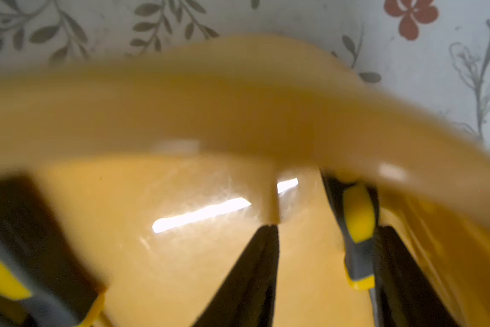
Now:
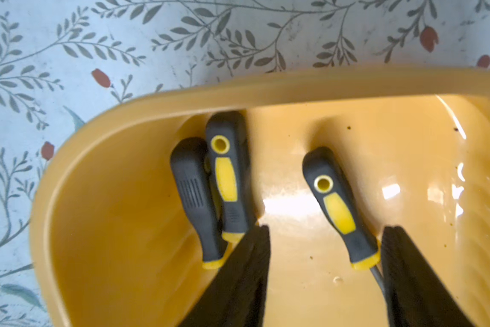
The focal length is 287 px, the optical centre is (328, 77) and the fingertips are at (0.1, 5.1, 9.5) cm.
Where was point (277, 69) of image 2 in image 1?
[73, 46]
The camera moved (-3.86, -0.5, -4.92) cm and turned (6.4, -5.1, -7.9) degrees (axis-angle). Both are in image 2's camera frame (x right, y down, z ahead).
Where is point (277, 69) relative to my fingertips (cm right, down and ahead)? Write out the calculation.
In image 1: (73, 46)
Lens distortion: small
Without the rotation = (73, 46) rotated by (-6.4, 5.1, 7.9) degrees = (122, 49)
Disparity in x = 122 − 277 = -155 px
Pixels from centre = 122 − 328 = -206 px
Depth = (focal length × move right − pixels from centre × move ahead) ÷ disparity = (287 × (-3.86) − (-206) × (-4.92)) ÷ (-155) = (-1107.82 − 1013.52) ÷ (-155) = -2121.34 ÷ (-155) = 13.7 cm
Right of the camera = (x − centre x) × depth ÷ focal length = (277 − 328) × 13.7 ÷ 287 = -2.4 cm
Down from the camera = (y − centre y) × depth ÷ focal length = (69 − 77) × 13.7 ÷ 287 = -0.4 cm
From the fingertips = (right, down, depth) − fingertips = (-2.4, -0.4, 13.7) − (0.1, 5.1, 9.5) = (-2.5, -5.5, 4.2) cm
Between the fingers? no
